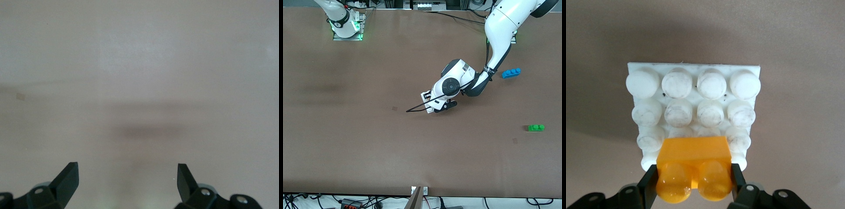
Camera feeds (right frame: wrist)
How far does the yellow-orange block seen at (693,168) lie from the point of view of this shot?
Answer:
14.5 cm
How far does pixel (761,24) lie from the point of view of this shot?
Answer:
15.9 cm
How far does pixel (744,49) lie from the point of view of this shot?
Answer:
16.9 cm
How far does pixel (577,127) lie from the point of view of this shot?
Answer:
19.9 cm
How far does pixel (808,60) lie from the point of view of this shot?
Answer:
17.5 cm
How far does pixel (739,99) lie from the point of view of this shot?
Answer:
16.6 cm
